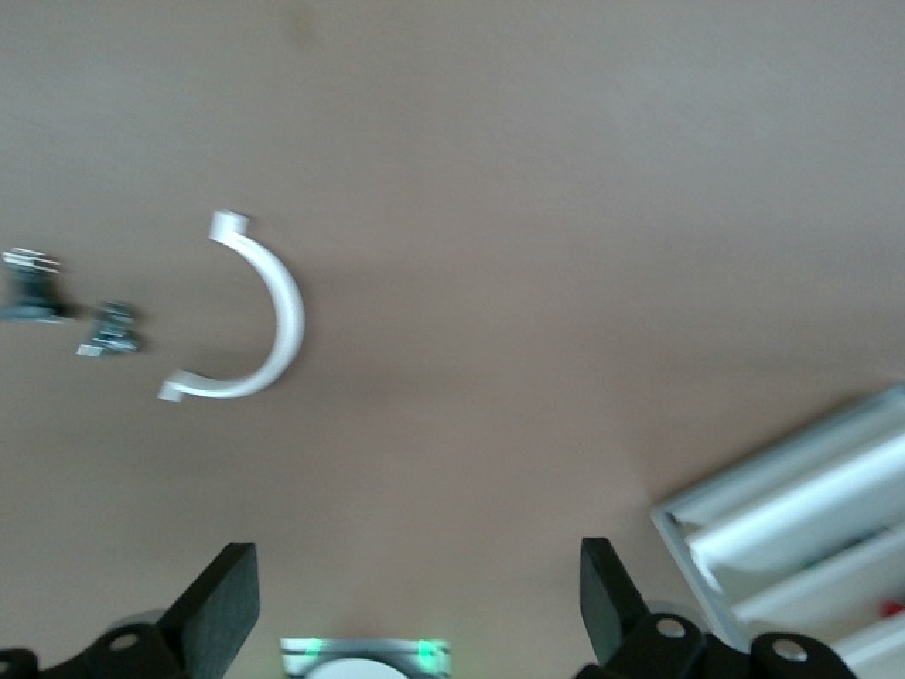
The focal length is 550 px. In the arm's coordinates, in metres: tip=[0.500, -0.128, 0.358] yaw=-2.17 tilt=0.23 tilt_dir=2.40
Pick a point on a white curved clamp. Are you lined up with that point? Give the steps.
White curved clamp: at (228, 227)
Going straight down, the gripper lands at: (457, 290)
Error right in the image: about -0.203 m
Error up in the image: about 0.063 m
Image right, in the arm's axes = (cos(yaw), sin(yaw)) = (cos(-2.17), sin(-2.17)) = (-0.564, -0.826)
Image up, in the arm's axes = (-sin(yaw), cos(yaw)) = (0.826, -0.564)
Move = error right * image right + error up * image up = -0.203 * (-0.564, -0.826) + 0.063 * (0.826, -0.564) = (0.167, 0.132) m
Goal = tip + move = (0.500, -0.128) + (0.167, 0.132) = (0.667, 0.004) m
Distance to move = sqrt(0.167^2 + 0.132^2) = 0.213 m
Lined up (within 0.02 m)? 0.213 >= 0.02, so no
